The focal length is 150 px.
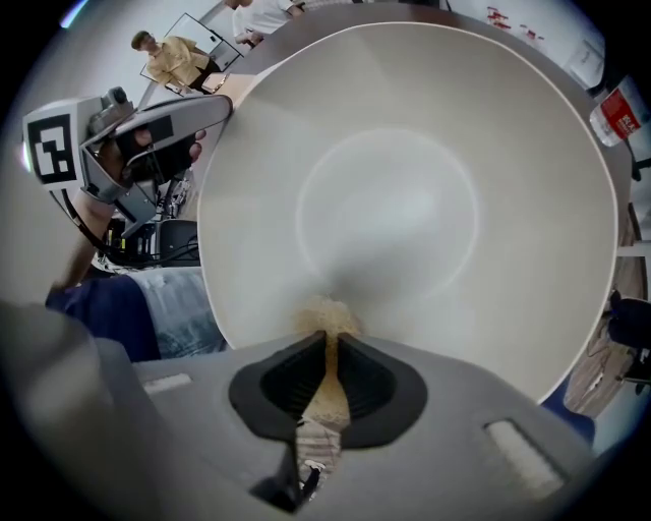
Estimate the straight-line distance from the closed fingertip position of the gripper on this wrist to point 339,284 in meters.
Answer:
0.066

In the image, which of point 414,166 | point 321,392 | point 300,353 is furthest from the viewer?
point 414,166

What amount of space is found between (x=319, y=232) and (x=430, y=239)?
0.376 ft

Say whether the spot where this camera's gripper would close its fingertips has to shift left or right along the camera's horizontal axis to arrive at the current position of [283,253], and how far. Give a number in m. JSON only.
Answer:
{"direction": "left", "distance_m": 0.045}

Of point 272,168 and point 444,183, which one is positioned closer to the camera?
point 444,183

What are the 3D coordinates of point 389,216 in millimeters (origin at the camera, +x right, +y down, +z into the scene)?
(59, -39, 142)

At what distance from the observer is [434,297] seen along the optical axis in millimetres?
127

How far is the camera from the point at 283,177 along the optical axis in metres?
0.166

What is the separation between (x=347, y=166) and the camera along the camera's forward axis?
15.6cm

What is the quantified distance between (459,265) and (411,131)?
0.143 m

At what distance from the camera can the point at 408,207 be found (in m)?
0.134

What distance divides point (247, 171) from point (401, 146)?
165mm

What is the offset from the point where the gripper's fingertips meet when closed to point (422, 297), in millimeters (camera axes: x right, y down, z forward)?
(97, -13, 26)

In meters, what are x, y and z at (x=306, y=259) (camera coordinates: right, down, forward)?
(-0.025, 0.005, 0.179)

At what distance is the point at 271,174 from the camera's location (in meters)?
0.160

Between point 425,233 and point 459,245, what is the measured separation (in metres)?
0.034

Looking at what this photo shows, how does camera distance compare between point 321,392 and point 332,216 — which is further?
point 332,216

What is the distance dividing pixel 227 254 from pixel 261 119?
5.86 inches

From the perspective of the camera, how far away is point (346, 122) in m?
0.142

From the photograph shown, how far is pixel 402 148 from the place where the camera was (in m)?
0.130

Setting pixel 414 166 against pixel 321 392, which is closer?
pixel 321 392

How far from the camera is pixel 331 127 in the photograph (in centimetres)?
14.7

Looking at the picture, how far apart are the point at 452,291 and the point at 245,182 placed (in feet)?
0.782

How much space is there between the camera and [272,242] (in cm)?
17.0

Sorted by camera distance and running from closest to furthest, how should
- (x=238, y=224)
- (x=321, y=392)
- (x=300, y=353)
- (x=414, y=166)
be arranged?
(x=300, y=353) → (x=321, y=392) → (x=414, y=166) → (x=238, y=224)

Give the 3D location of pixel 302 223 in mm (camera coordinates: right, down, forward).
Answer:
(-30, -39, 179)

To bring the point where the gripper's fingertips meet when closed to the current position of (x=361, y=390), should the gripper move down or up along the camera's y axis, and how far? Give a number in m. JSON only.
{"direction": "down", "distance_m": 0.026}
